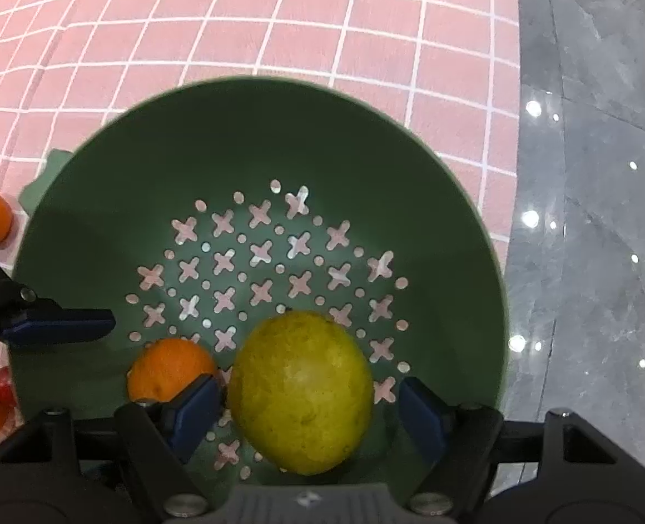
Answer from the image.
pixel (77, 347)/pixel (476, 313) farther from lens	Pixel (77, 347)
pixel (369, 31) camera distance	22.9cm
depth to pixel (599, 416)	55.7cm
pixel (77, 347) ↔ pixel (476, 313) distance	17.7cm
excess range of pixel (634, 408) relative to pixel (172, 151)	38.1cm
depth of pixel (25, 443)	6.3cm
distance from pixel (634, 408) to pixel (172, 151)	79.0cm
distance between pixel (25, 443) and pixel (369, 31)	26.0cm
